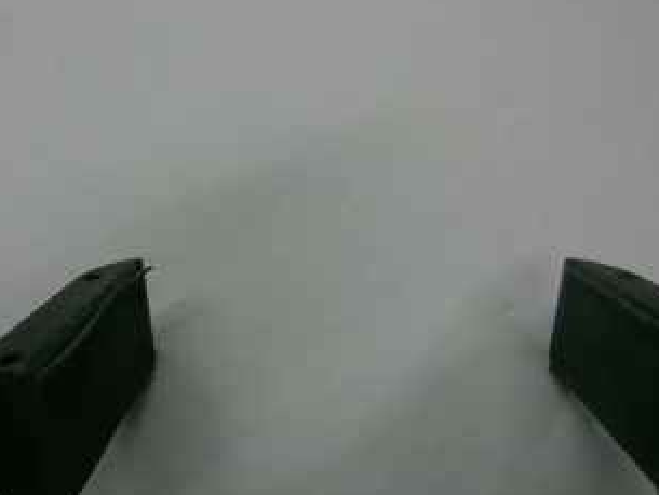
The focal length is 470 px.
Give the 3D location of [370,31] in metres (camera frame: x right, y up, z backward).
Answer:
(0.013, 0.070, -0.151)

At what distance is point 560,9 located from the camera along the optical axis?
0.535ft

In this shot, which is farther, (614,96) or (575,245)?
(614,96)

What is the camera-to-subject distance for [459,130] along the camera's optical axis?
133 millimetres

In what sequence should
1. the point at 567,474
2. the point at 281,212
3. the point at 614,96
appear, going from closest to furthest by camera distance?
the point at 567,474 → the point at 281,212 → the point at 614,96

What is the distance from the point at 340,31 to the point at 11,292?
0.119 meters

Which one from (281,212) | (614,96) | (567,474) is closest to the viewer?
(567,474)

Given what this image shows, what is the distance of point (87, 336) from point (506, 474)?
8.0 cm

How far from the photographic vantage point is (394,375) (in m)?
0.099

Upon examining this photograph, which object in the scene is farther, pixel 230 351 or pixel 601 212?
pixel 601 212

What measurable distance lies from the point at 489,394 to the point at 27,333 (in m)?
0.085

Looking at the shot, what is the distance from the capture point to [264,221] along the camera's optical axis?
0.115 meters

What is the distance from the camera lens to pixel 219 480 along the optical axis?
8.7cm

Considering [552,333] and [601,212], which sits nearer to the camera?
[552,333]

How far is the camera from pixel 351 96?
0.137 metres

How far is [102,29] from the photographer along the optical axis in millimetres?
146

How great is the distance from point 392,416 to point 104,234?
7.8 centimetres

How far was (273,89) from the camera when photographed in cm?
13.6

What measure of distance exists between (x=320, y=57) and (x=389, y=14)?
3.2cm

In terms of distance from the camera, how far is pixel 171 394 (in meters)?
0.094

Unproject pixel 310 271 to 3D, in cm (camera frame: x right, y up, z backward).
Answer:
(-0.5, -0.5, -10.9)

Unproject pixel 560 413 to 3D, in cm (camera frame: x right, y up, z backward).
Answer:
(4.8, -3.4, -9.8)
